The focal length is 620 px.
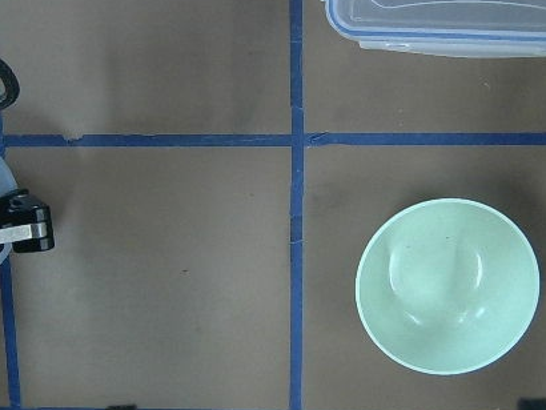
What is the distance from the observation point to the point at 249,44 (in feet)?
1.60

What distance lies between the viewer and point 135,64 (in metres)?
0.49

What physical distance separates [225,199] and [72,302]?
16.1 cm

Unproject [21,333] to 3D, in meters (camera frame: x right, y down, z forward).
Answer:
(-0.217, 0.111, 0.540)

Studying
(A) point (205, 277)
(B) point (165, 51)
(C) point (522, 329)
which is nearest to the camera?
(C) point (522, 329)

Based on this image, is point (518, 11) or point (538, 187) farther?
point (538, 187)

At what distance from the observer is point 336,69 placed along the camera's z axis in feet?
1.60

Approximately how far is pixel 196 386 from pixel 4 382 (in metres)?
0.17

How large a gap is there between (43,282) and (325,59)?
302 mm

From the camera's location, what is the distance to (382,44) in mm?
419

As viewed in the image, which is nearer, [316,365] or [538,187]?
[538,187]

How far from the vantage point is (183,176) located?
20.05 inches

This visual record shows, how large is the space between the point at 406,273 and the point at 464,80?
16.1cm

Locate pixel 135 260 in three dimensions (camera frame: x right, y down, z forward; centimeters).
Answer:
(-11.6, 4.7, 52.4)

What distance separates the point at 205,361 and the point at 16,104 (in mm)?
266

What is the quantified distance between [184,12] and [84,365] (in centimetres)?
31.1

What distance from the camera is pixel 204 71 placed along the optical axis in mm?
493

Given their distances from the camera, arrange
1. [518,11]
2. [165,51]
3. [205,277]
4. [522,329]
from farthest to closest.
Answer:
[205,277]
[165,51]
[522,329]
[518,11]

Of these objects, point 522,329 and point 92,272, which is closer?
point 522,329

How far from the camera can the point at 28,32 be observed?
494 mm

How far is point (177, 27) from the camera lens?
1.602ft

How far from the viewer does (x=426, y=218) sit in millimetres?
496

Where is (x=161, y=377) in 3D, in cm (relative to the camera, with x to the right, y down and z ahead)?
(-9.6, 15.0, 54.2)
